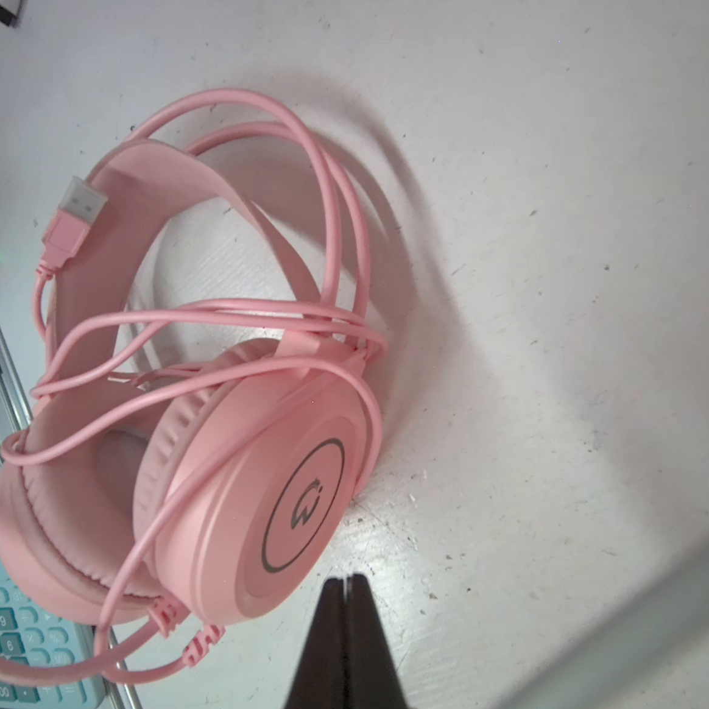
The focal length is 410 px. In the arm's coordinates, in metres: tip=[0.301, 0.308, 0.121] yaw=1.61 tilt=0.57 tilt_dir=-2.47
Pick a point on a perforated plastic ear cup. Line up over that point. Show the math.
Perforated plastic ear cup: pixel (63, 536)
Spot straight below the gripper: (423, 473)
Error right in the image ≈ -0.114 m
Error up in the image ≈ -0.009 m
Image right, in the arm's axes = (cos(yaw), sin(yaw)) = (cos(1.61), sin(1.61)) = (-0.039, 0.999)
Image up, in the arm's axes = (-sin(yaw), cos(yaw)) = (-0.999, -0.039)
Move = error right × image right + error up × image up = -0.114 × (-0.039, 0.999) + (-0.009) × (-0.999, -0.039) = (0.013, -0.114) m
New position = tip + move = (0.301, 0.308) + (0.013, -0.114) = (0.314, 0.194) m
Distance to move = √(0.013² + (-0.114)²) = 0.115 m
Already lined up (within 0.02 m)? 0.115 ≥ 0.02, so no
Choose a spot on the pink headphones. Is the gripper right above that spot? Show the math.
Pink headphones: pixel (172, 496)
Spot straight below the gripper: (423, 473)
Error right in the image ≈ -0.054 m
Error up in the image ≈ 0.015 m (measured in the arm's xy plane; from this camera angle, the point appears below the landing spot)
Image right, in the arm's axes = (cos(yaw), sin(yaw)) = (cos(1.61), sin(1.61)) = (-0.039, 0.999)
Image up, in the arm's axes = (-sin(yaw), cos(yaw)) = (-0.999, -0.039)
Move = error right × image right + error up × image up = -0.054 × (-0.039, 0.999) + 0.015 × (-0.999, -0.039) = (-0.013, -0.055) m
New position = tip + move = (0.301, 0.308) + (-0.013, -0.055) = (0.288, 0.253) m
Distance to move = √((-0.013)² + (-0.055)²) = 0.057 m
Lined up (within 0.02 m)? 0.057 ≥ 0.02, so no
